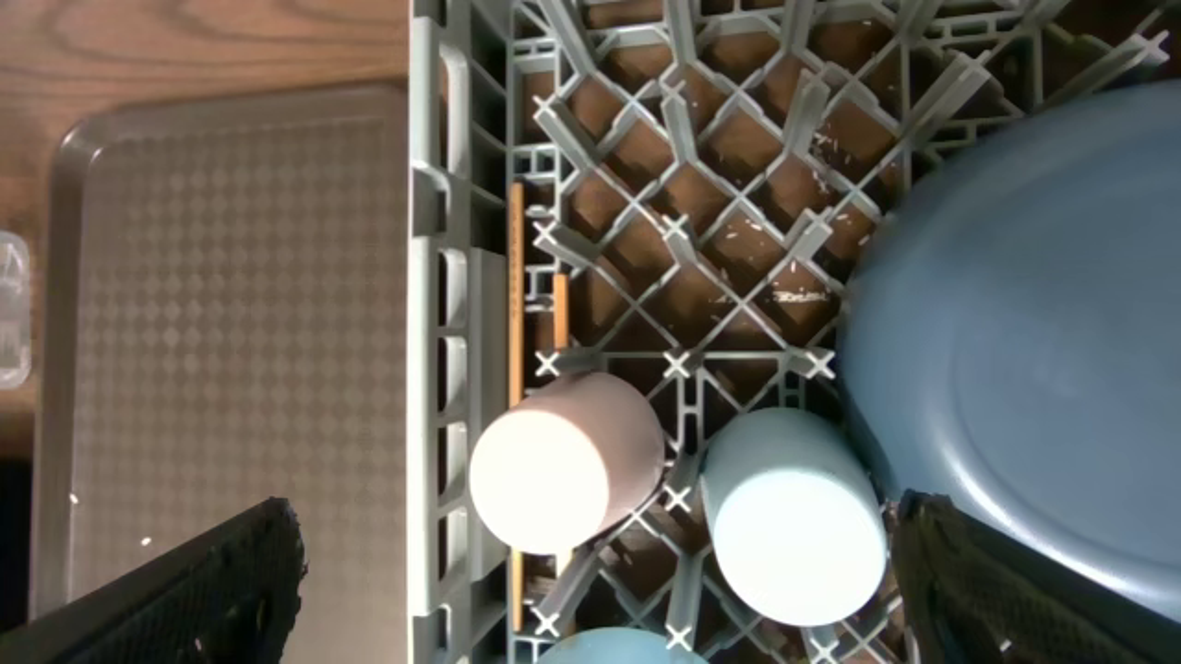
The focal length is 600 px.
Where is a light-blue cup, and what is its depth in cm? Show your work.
Pixel: (794, 513)
Opposite edges: (711, 534), (877, 499)
Size in the image = sqrt((877 - 711)^2 + (534 - 499)^2) = 170 px
True size ≈ 5.8 cm
Depth = focal length * true size / size in the image = 600 * 5.8 / 170 = 20.5 cm
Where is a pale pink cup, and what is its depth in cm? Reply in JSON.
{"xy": [561, 460], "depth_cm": 22.4}
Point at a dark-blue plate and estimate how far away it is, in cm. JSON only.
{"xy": [1034, 351], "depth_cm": 19.4}
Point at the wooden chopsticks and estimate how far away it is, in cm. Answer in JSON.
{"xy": [513, 294], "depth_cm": 32.1}
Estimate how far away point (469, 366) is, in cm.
28.7
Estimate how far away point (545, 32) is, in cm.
33.1
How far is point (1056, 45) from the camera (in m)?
0.27
